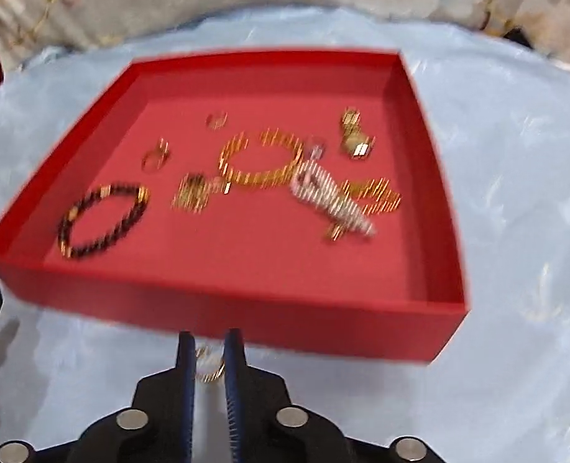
Are the camera and the point at <253, 130> separated by more than 100 mm? Yes or no?

Yes

Are the camera and the point at <301, 59> separated by more than 210 mm? Yes or no?

Yes

Are the camera and the point at <186, 11> separated by more than 250 mm? Yes or no?

Yes

Are the camera and the point at <131, 363> separated by more than 230 mm? Yes or no?

No

Are the camera and the point at <350, 94> separated by more than 100 mm? Yes or no?

Yes

